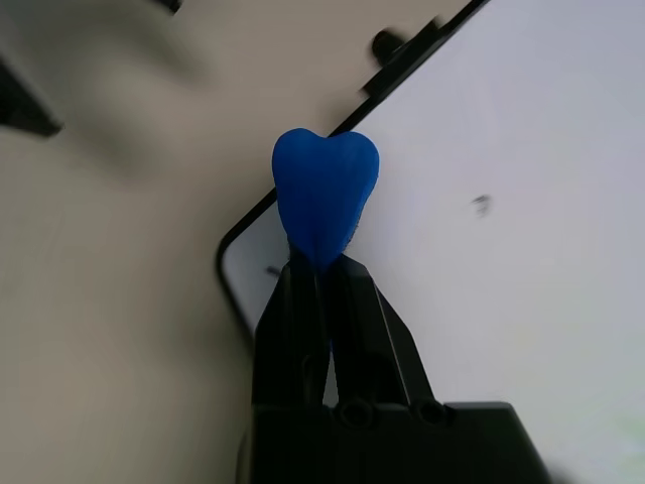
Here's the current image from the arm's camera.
### how far away is the spot at pixel (305, 371) from the blue eraser at (326, 197)
[meters] Just the number.
0.054

### Quick one: depth of the spot at pixel (329, 420) in meters? Just the number.
0.064

### is the spot at pixel (358, 200) closer than 0.16 metres to the camera
Yes.

### How far away does the spot at pixel (349, 404) sit from the point where this was shot in meters? Just the number.
0.067

### Estimate depth: the blue eraser at (326, 197). [meters] Just the number.
0.115

### Which would the camera see as farther away: the spot at pixel (324, 237) or the spot at pixel (440, 447)?
spot at pixel (324, 237)

### Let me know whether the spot at pixel (383, 440) is farther from the camera than 0.03 metres.
Yes.

